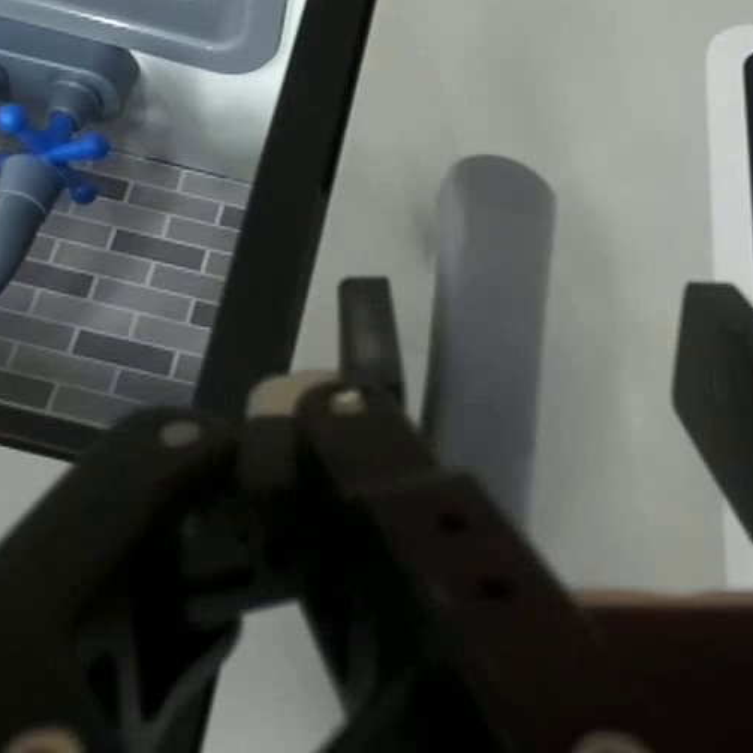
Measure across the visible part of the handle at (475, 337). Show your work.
True span ~ 1.6 cm
Edges: (430, 333), (542, 343)
Apparent span = sqrt((542 - 430)**2 + (343 - 333)**2) = 112 px
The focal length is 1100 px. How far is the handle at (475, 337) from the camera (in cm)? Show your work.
Distance = focal length * true span / apparent span = 1100 * 1.6 / 112 = 15.7 cm
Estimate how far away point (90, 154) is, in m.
0.444
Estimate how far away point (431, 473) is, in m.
0.106
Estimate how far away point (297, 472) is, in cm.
12.0
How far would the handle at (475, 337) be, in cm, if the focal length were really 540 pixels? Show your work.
Distance = focal length * true span / apparent span = 540 * 1.6 / 112 = 7.7 cm
